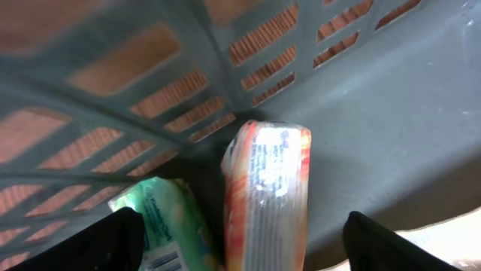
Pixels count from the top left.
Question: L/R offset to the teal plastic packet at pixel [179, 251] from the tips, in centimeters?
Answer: Left by 2.3 centimeters.

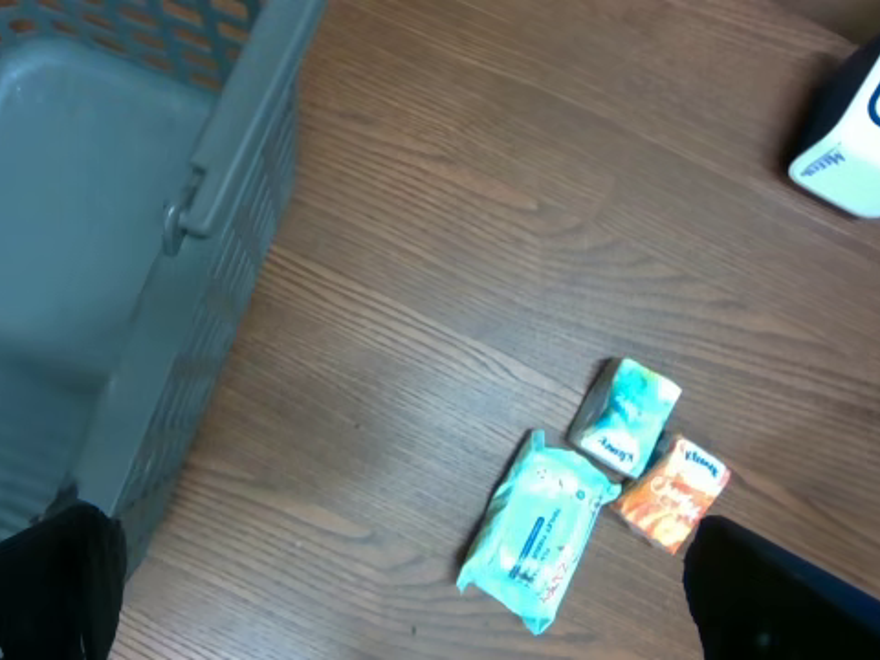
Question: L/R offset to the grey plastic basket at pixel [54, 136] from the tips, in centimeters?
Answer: Left by 25.0 centimeters.

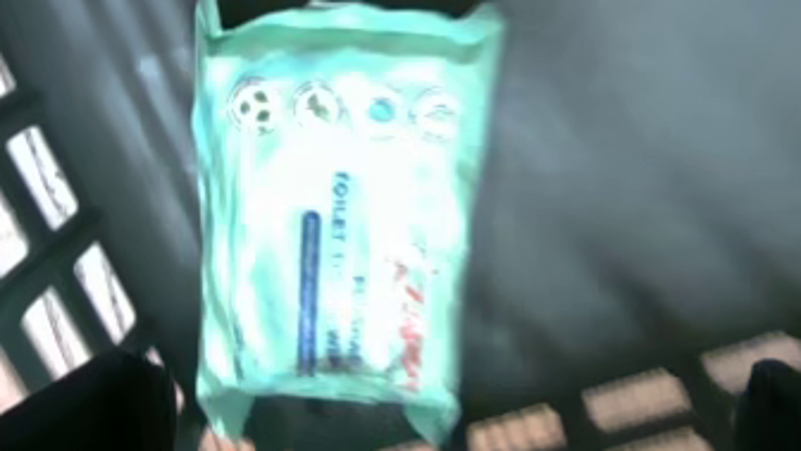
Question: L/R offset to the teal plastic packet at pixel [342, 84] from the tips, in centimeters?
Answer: Left by 2.7 centimeters.

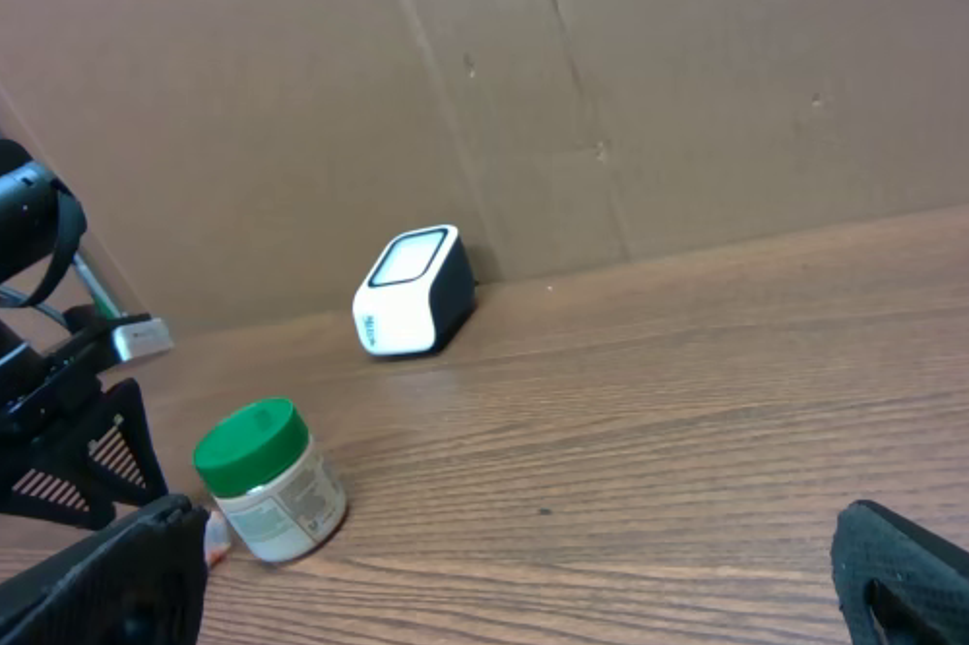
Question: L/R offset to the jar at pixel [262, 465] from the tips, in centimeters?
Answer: Left by 16.1 centimeters.

